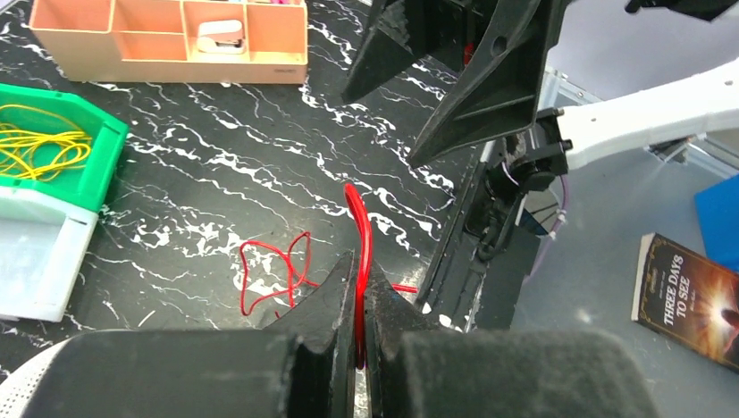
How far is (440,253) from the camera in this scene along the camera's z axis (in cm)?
53.6

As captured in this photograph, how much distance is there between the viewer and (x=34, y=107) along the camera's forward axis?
0.436 meters

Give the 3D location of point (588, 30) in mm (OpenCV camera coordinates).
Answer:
(361, -294, 635)

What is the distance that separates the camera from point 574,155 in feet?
1.487

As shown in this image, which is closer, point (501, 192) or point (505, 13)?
point (505, 13)

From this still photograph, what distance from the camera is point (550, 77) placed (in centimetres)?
71.5

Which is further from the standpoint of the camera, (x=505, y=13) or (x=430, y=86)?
(x=430, y=86)

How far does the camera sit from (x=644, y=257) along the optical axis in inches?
23.35

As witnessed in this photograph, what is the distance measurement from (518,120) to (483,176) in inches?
14.28

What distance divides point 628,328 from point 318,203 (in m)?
0.478

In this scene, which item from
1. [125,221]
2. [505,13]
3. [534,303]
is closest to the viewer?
[505,13]

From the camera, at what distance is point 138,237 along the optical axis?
1.511 ft

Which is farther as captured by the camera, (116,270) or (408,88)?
(408,88)

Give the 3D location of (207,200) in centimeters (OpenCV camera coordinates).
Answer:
(-20.9, -1.1, 49.6)

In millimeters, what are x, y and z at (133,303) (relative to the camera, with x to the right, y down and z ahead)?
(-268, 107, 432)

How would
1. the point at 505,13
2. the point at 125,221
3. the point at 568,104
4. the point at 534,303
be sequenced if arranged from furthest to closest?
the point at 568,104 > the point at 534,303 > the point at 125,221 > the point at 505,13

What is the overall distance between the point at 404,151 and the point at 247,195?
239 mm

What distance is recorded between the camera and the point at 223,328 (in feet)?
1.467

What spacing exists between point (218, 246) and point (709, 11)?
1.641 ft

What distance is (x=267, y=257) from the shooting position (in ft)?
1.587

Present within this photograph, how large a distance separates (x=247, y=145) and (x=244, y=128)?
0.028 m

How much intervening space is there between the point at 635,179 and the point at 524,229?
0.844ft

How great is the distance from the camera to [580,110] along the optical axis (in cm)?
45.4
